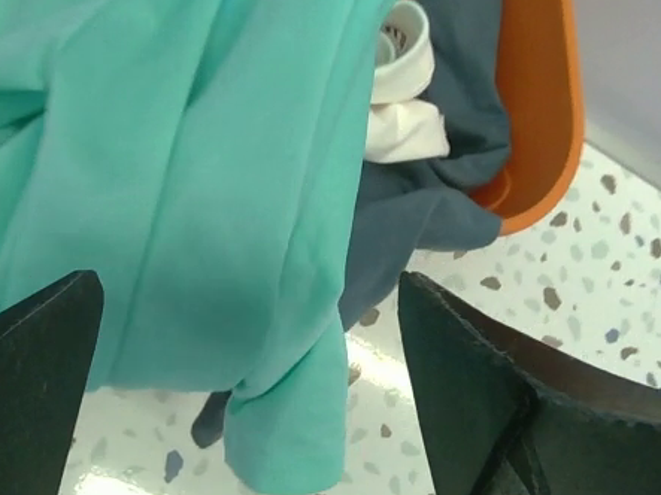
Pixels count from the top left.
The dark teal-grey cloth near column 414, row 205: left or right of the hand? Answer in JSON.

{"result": "right"}

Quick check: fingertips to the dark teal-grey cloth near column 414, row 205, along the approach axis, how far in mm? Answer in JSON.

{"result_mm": 103}

